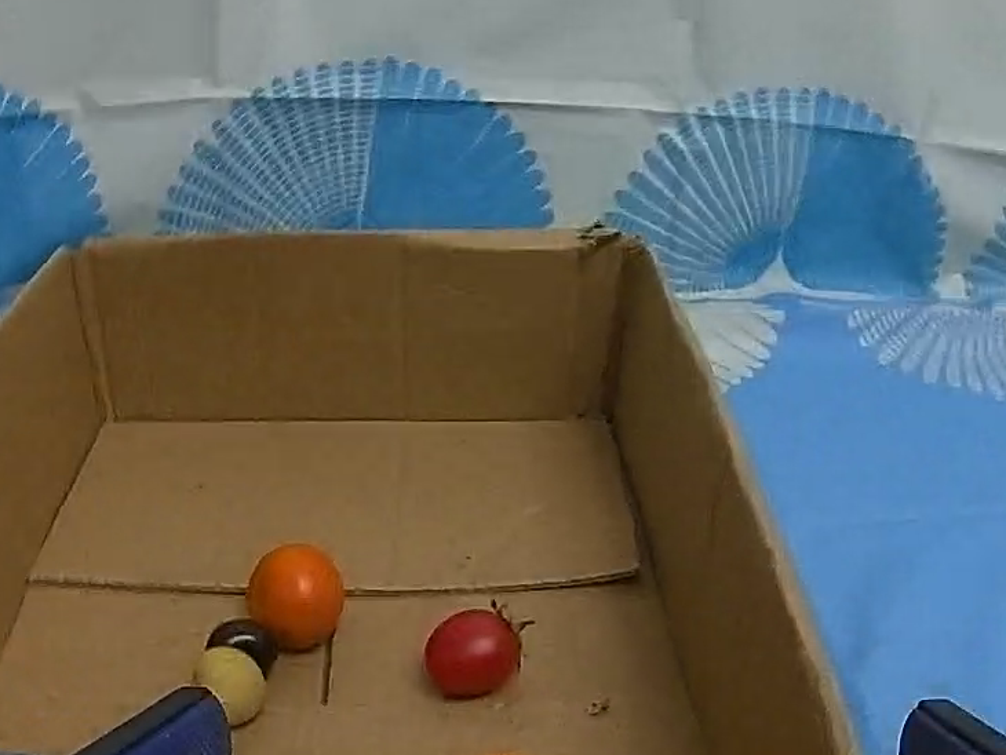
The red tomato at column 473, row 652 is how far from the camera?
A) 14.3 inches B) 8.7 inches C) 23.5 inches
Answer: A
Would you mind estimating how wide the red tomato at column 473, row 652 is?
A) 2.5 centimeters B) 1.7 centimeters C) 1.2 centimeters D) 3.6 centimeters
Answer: D
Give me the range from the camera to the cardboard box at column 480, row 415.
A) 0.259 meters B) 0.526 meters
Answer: B
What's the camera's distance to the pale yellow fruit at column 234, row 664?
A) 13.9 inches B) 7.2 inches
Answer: A
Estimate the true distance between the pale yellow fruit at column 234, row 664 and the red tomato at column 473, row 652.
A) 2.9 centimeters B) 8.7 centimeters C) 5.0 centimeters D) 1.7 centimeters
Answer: B
